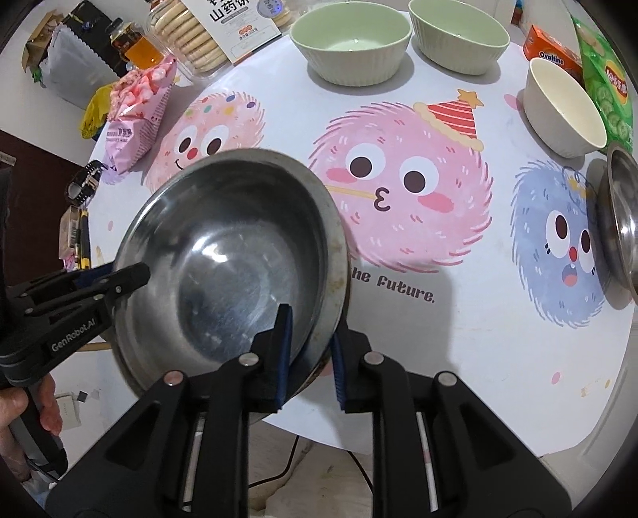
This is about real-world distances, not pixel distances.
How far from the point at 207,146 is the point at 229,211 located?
0.121 metres

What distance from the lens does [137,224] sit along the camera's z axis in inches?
6.60

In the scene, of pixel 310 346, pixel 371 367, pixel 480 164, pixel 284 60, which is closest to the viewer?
pixel 371 367

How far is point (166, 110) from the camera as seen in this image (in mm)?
287

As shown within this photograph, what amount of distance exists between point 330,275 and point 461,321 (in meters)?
0.124

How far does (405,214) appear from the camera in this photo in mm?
181

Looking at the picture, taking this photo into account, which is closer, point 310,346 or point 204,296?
point 310,346

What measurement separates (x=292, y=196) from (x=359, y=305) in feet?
0.309

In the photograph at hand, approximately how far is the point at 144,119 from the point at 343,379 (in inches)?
13.27

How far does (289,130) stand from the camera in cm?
22.0

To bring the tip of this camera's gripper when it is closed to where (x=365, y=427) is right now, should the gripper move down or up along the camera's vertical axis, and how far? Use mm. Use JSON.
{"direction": "down", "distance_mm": 112}

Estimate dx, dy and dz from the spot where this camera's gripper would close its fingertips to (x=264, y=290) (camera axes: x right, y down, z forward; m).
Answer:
(-0.032, -0.008, 0.043)

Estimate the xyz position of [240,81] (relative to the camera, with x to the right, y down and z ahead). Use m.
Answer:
(-0.088, -0.219, 0.253)

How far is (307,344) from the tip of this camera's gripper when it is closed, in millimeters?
26

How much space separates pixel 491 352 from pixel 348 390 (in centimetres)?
16.2

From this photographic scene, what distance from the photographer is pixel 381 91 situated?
0.202m

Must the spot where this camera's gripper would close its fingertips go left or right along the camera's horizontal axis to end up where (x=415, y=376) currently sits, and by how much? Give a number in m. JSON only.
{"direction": "right", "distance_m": 0.036}

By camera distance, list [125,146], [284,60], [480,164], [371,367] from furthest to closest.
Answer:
[284,60] > [125,146] > [480,164] > [371,367]

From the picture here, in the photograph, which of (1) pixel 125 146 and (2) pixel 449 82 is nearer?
(2) pixel 449 82

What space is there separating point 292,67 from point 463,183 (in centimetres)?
23.3

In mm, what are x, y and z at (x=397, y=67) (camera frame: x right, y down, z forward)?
(90, -185, 185)

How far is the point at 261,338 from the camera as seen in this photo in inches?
3.77

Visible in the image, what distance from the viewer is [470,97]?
0.580 feet

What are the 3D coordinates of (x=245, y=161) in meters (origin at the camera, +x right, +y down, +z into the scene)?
(-0.043, -0.061, 0.157)

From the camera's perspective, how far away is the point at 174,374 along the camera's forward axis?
66mm

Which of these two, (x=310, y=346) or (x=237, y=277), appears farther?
(x=237, y=277)

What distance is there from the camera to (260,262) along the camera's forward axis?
0.179 metres
